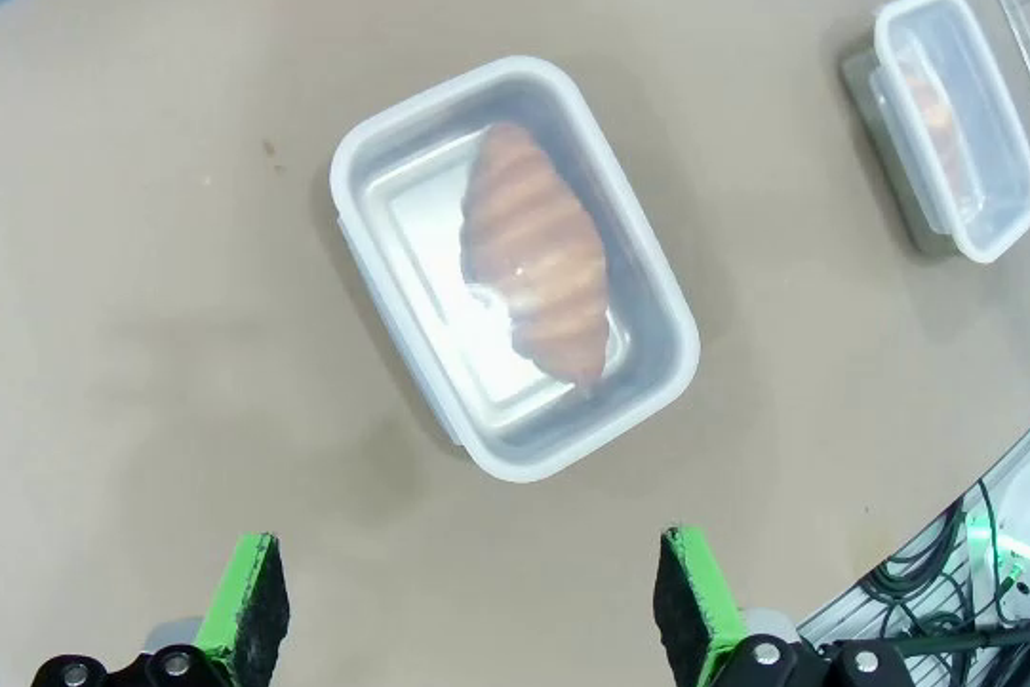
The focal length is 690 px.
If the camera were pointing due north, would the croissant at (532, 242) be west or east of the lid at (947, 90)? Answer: West.
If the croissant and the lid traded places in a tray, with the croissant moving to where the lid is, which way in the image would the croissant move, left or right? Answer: Right.
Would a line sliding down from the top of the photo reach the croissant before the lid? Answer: No.
